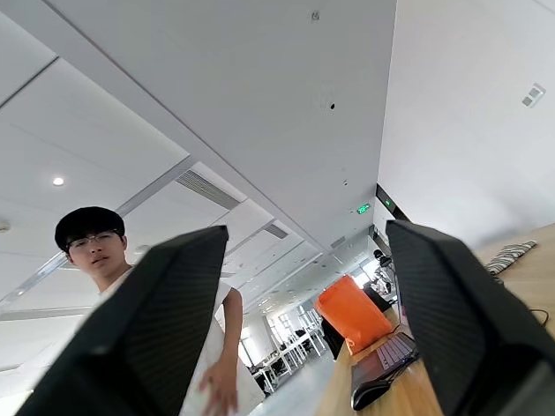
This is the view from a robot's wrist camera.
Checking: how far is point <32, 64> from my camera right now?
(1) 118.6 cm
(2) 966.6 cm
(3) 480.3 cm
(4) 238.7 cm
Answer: 1
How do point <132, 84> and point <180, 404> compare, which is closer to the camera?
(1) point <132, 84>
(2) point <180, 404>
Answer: 2
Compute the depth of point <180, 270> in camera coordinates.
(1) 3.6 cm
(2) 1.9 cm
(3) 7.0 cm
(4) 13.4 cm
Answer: 3
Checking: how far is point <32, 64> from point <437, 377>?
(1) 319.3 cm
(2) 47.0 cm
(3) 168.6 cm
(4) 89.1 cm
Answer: 3
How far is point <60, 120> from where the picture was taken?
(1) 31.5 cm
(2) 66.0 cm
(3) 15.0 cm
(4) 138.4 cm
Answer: 4
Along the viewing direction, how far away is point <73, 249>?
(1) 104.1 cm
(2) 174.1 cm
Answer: 1
